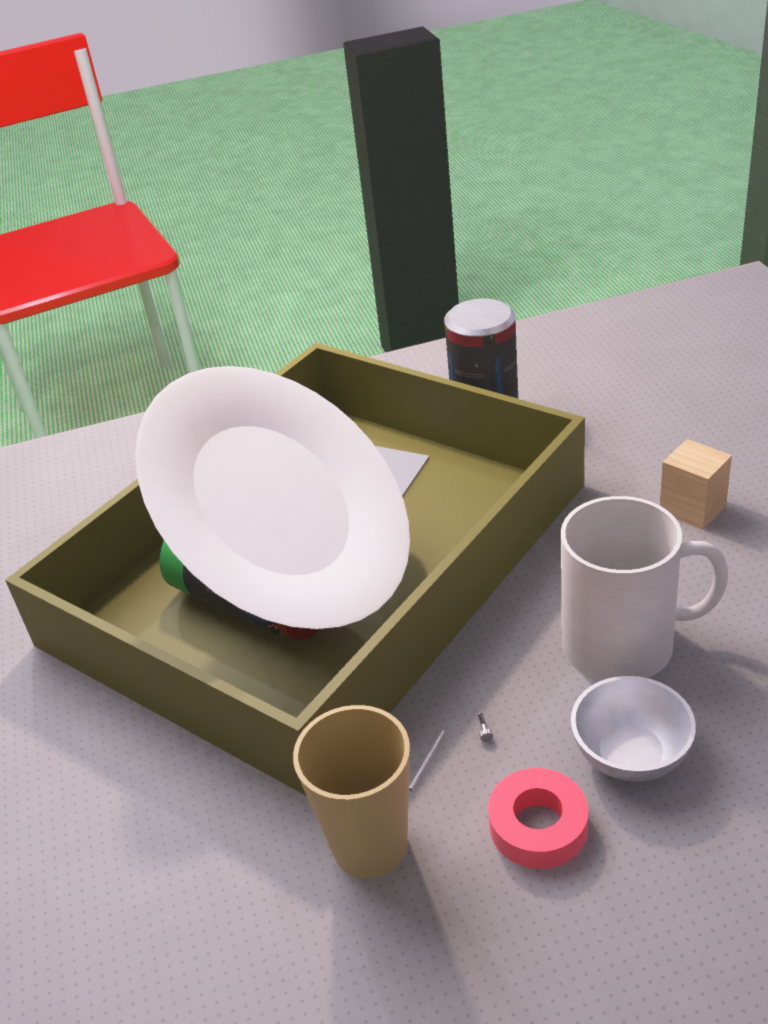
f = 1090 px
In this photo, of the can at <483, 345> and the plate at <272, 497>, the more distant one is the can.
In this photo, of point <211, 736> and point <217, 304>, the more distant one is point <217, 304>.
In this photo, of the bowl at <633, 727> and point <735, 524>, the more distant one is point <735, 524>.
